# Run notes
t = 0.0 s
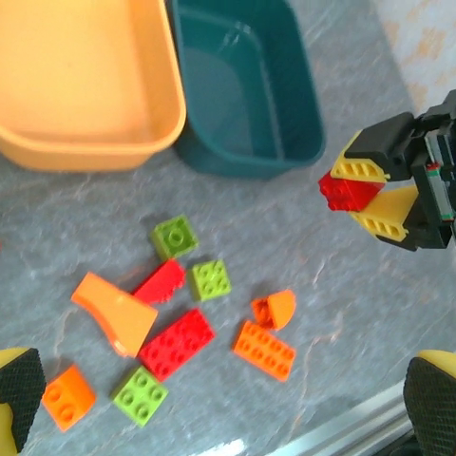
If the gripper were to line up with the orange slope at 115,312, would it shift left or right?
Left
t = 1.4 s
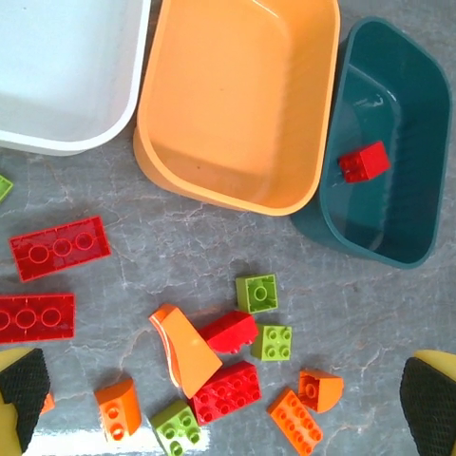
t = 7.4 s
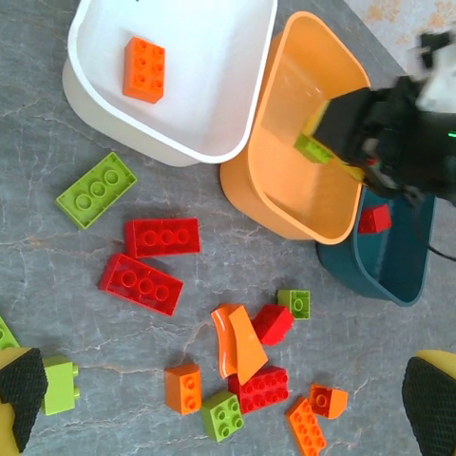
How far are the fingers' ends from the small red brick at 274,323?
About 292mm
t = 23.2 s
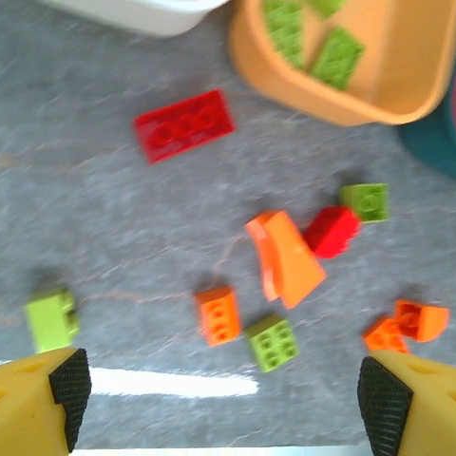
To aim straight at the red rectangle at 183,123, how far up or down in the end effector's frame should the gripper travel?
Up: 25mm
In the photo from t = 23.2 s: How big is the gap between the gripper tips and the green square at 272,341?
About 197mm
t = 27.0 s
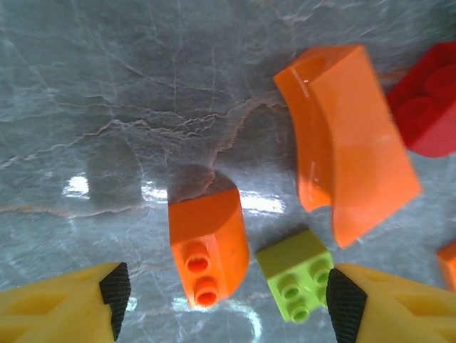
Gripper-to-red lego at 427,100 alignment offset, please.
Right: 75mm and up: 51mm
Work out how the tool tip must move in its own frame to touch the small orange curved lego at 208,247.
Left: 7mm, up: 5mm and forward: 8mm
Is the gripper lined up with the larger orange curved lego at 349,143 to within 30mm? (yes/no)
No
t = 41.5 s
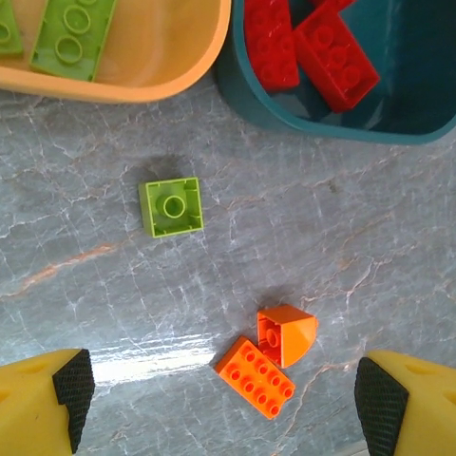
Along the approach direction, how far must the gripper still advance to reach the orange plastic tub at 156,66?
About 167mm
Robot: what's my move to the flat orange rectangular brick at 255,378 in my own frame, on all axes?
Right: 23mm, down: 142mm and forward: 126mm
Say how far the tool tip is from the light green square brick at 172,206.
About 138mm
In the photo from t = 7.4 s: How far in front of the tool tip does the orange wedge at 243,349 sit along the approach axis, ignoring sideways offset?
About 195mm
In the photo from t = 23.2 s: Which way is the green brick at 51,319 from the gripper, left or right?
Left
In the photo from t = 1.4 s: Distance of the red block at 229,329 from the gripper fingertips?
About 225mm
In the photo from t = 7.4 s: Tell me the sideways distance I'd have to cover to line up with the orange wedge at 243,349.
Right: 18mm
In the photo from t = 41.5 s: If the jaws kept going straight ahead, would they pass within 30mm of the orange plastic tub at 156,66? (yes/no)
No
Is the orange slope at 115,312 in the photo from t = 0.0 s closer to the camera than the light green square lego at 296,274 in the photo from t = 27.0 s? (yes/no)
No
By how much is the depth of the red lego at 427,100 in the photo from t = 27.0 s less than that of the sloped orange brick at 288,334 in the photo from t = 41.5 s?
147mm
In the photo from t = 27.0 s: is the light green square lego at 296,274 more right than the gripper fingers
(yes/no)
Yes
